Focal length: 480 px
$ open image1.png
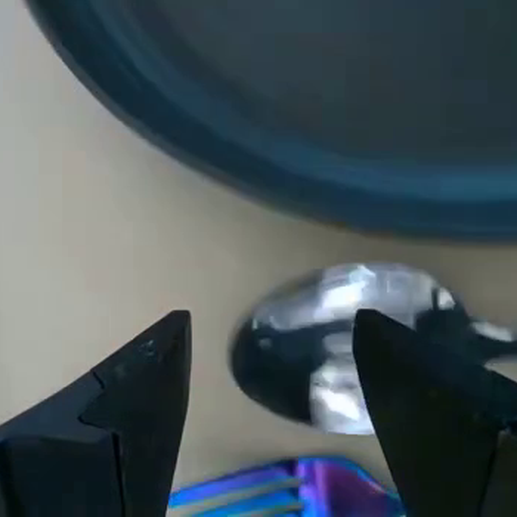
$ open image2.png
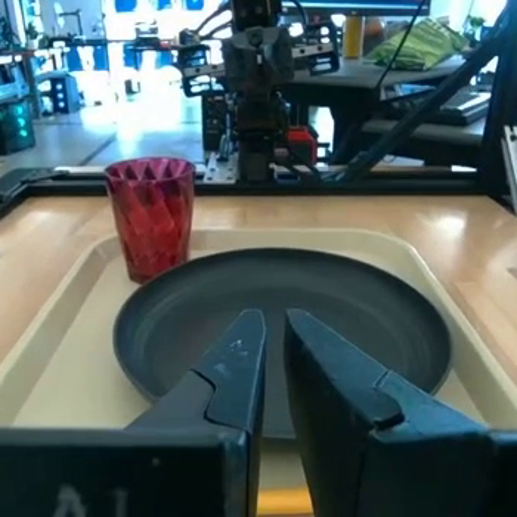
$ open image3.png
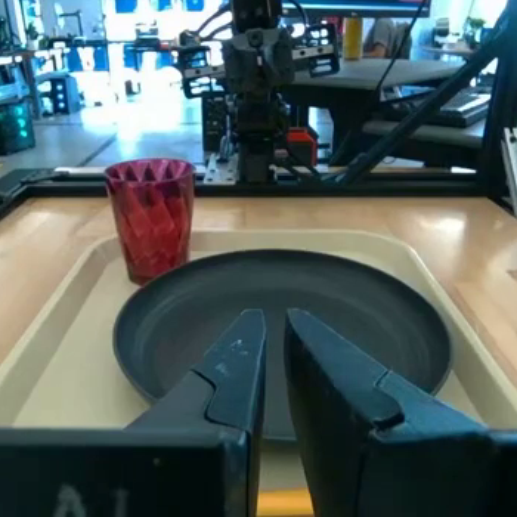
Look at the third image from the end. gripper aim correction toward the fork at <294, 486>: right: 8 millimetres; down: 51 millimetres
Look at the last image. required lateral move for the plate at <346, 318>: right
